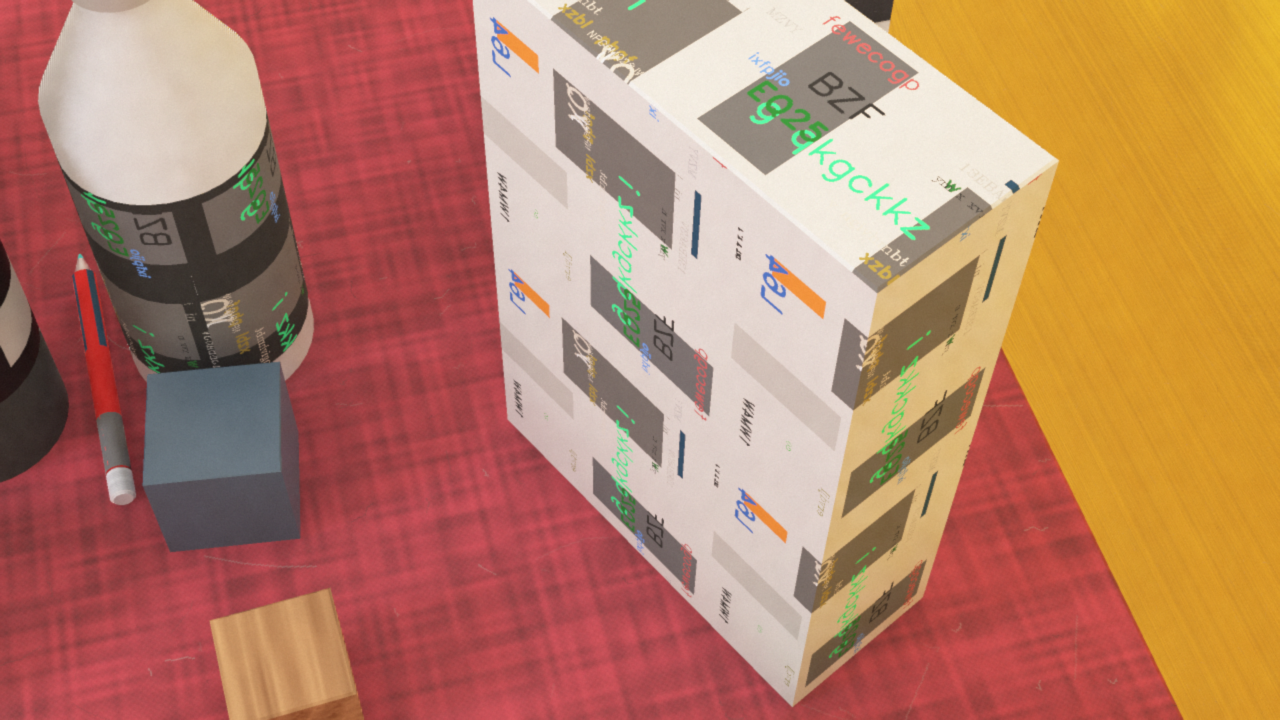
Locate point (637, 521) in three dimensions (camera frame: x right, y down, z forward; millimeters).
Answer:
(-1, 54, 582)

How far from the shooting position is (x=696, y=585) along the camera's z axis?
57.2cm

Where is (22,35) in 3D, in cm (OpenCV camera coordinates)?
(-26.4, -13.9, 74.1)

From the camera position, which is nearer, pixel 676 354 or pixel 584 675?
pixel 676 354

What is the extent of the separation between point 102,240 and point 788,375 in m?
0.249

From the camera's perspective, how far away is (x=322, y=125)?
0.713 metres

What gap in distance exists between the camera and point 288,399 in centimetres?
60.3

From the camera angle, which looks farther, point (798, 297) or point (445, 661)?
point (445, 661)

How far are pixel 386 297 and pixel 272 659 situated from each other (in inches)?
6.89

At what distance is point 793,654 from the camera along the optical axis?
539 millimetres

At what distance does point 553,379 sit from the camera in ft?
1.875

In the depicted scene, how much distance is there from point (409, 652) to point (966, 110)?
0.887 ft

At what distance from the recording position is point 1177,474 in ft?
3.300

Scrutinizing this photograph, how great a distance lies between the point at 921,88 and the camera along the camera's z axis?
0.424 meters

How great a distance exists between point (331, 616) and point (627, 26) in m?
0.215

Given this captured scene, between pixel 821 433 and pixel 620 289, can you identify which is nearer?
pixel 821 433

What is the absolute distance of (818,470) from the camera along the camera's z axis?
1.500 feet
